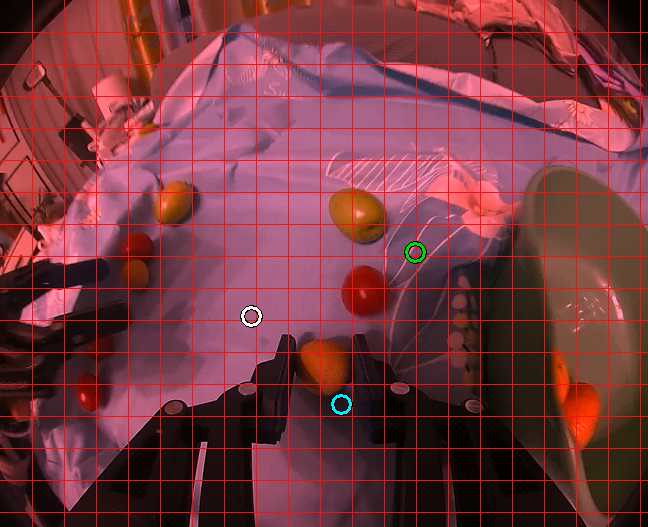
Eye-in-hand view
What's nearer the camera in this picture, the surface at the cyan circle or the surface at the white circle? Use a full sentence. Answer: Out of the surface at the cyan circle and the surface at the white circle, closest to the camera is the surface at the cyan circle.
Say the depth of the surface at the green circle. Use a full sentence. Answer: Judging by eye, the surface at the green circle is 14.1 centimetres from the camera.
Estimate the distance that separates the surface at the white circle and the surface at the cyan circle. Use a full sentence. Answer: The surface at the white circle and the surface at the cyan circle are 7.6 centimetres apart.
